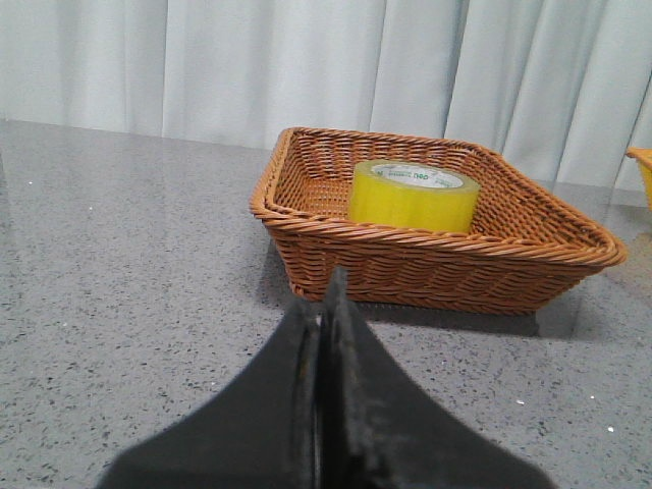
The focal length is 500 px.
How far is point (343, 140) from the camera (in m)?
0.602
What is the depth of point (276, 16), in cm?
72.1
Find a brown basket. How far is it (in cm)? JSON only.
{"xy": [428, 265], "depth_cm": 31.0}
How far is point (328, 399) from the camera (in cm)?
8.8
